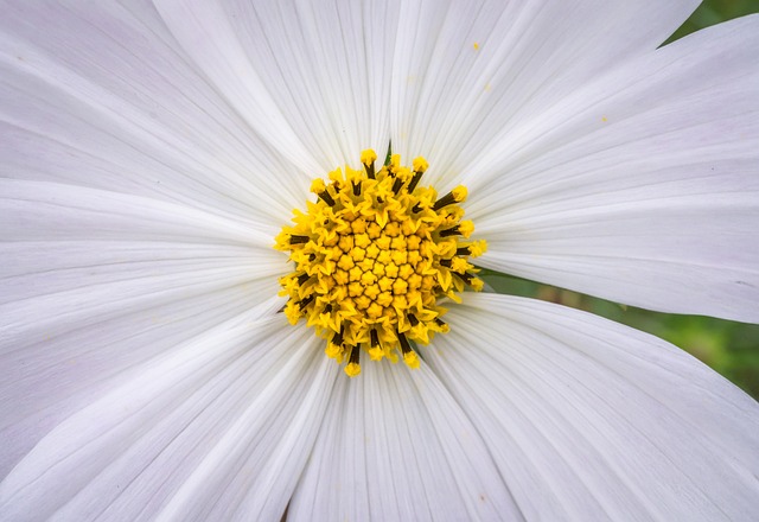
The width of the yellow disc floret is 0.015m.
